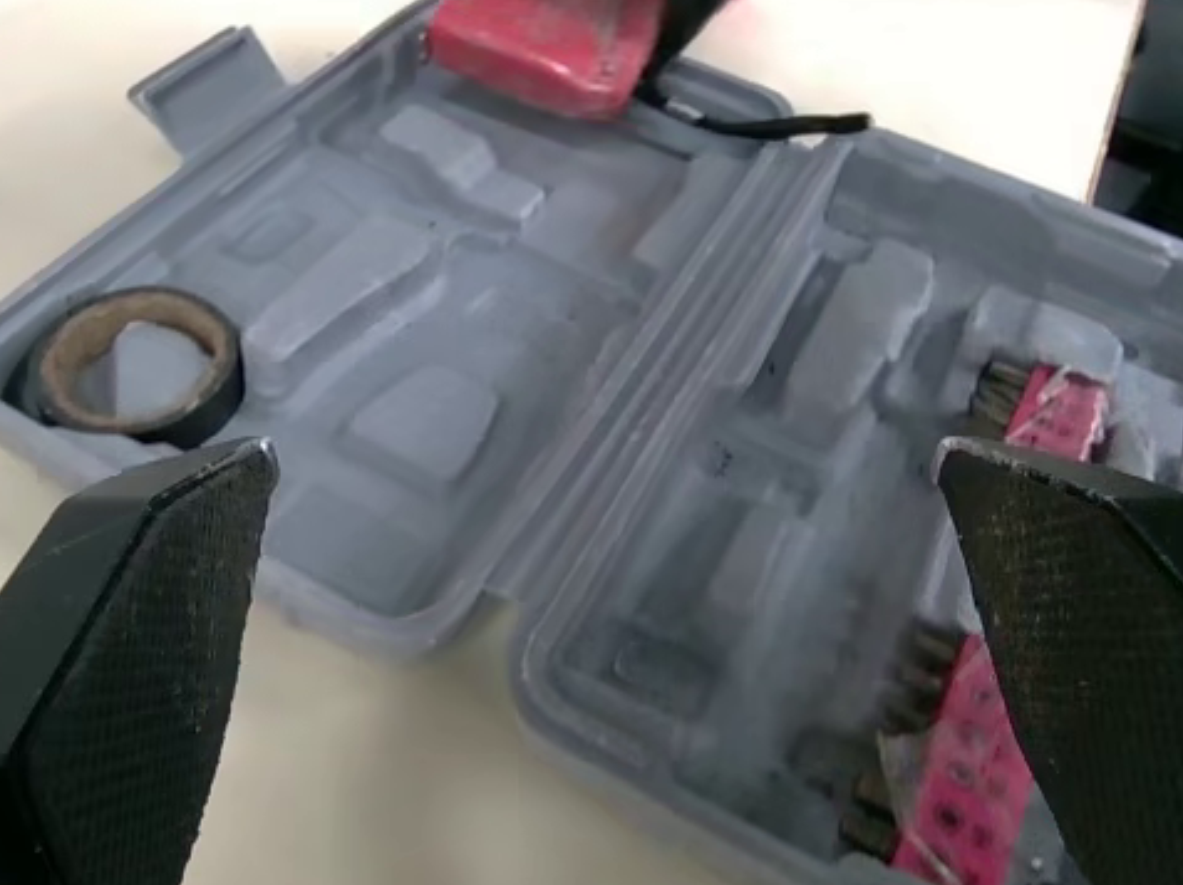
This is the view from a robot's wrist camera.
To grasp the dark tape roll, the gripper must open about 1.8 inches.
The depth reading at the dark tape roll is 8.3 inches.
